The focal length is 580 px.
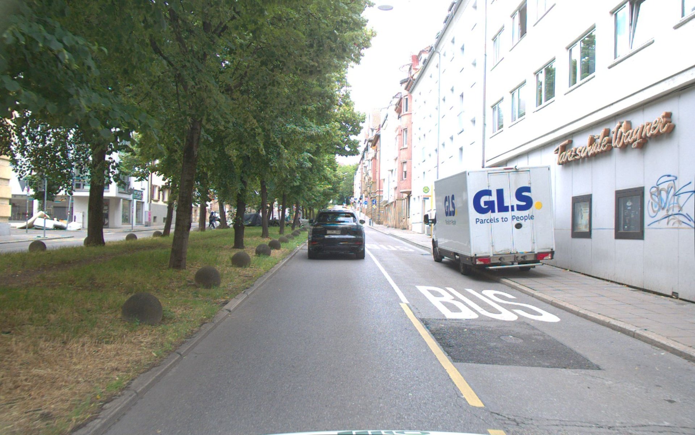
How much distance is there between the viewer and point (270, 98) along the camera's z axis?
12.6 m

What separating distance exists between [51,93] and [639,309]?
9.35 m

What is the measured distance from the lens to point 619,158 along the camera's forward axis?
13.8m

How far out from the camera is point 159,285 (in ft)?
34.1

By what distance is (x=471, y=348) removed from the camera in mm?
7142

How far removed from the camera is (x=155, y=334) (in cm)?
679

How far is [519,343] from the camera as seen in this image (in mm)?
7538

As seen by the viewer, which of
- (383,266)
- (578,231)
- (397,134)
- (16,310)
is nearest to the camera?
(16,310)

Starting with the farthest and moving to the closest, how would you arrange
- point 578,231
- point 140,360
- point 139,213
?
point 139,213, point 578,231, point 140,360

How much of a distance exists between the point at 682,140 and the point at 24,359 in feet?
37.5

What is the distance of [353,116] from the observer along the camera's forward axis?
1355 inches

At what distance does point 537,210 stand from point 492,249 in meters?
1.53

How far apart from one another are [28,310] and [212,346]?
7.74ft

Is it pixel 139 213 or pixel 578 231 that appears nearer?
pixel 578 231

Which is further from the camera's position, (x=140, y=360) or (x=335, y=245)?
(x=335, y=245)

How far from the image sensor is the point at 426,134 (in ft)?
152

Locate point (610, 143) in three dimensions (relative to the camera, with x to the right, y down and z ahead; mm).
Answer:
(6173, -1603, 14047)

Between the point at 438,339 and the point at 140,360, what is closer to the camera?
the point at 140,360

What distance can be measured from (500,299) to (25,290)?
336 inches

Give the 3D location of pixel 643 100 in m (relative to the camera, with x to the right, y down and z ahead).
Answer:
(6.18, -2.30, 12.44)

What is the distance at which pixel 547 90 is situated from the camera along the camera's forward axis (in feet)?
62.3

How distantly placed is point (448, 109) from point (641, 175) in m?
25.2

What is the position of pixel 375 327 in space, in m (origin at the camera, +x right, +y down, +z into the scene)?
(0.32, 1.52, 8.25)
